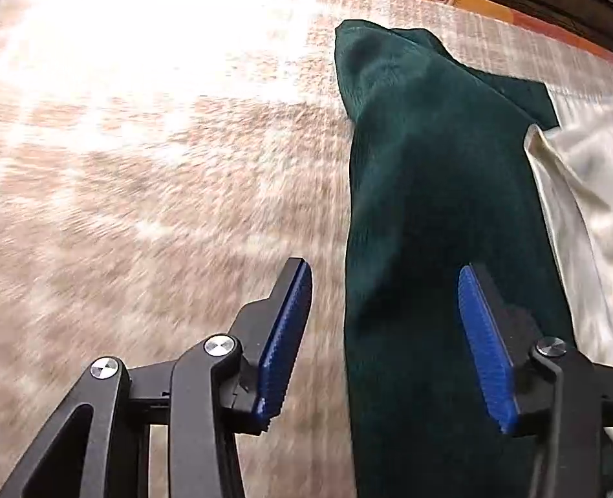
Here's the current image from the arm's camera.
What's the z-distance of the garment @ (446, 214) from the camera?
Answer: 15.5 centimetres
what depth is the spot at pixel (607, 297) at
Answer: 16.6 centimetres
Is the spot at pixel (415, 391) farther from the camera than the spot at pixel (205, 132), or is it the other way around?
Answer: The spot at pixel (205, 132)
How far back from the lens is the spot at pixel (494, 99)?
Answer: 17.8 centimetres
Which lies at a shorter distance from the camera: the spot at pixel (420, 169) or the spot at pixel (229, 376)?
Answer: The spot at pixel (229, 376)
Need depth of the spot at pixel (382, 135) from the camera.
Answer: 15.6 centimetres
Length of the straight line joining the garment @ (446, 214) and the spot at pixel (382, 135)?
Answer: 4.2 centimetres
